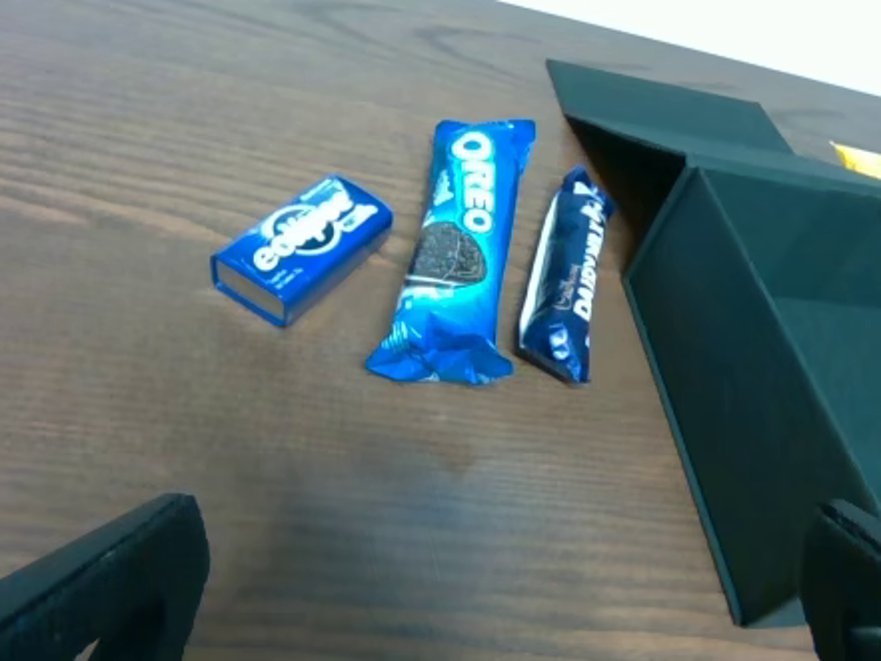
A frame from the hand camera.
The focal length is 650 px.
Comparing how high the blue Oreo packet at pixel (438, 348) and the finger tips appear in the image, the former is higher.
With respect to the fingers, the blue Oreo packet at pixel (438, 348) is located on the left.
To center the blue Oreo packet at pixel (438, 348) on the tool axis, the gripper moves 0.9 inches left and 2.2 inches down.
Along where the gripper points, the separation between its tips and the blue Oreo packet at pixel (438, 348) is 5.9 inches.
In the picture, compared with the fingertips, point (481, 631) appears lower.
